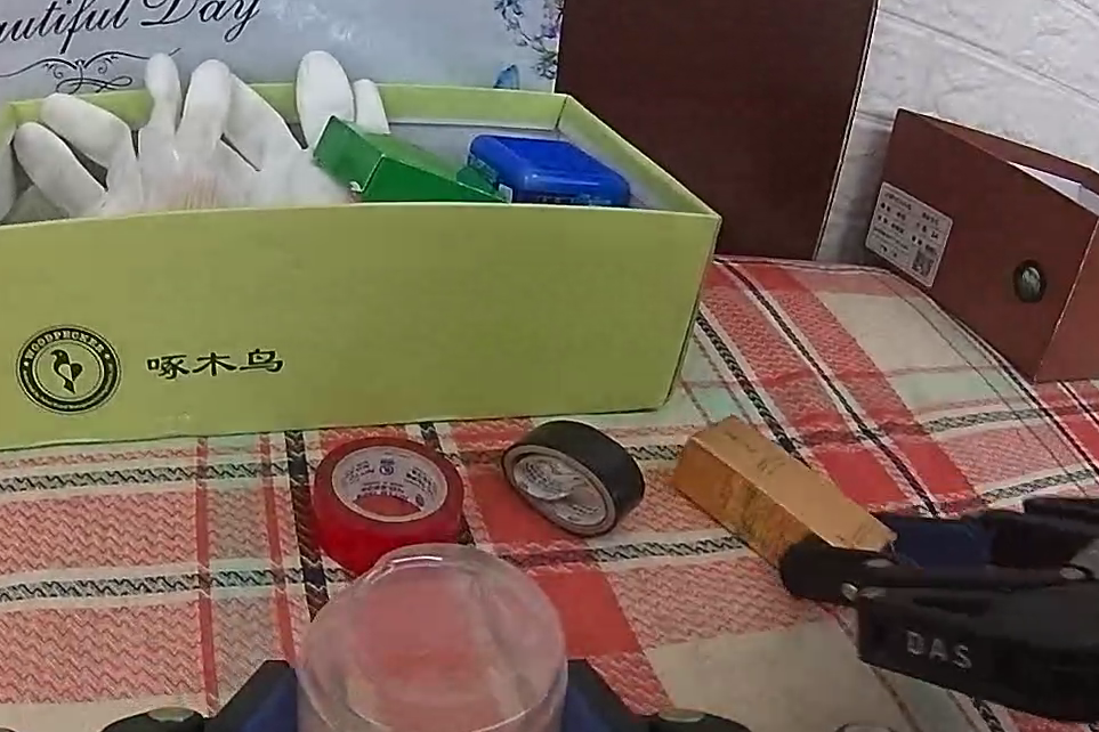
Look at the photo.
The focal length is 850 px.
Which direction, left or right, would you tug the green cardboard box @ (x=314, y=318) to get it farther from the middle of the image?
Left
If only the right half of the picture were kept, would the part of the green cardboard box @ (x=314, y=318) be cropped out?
Yes
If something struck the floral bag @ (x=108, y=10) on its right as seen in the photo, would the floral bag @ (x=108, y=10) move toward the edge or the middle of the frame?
The edge
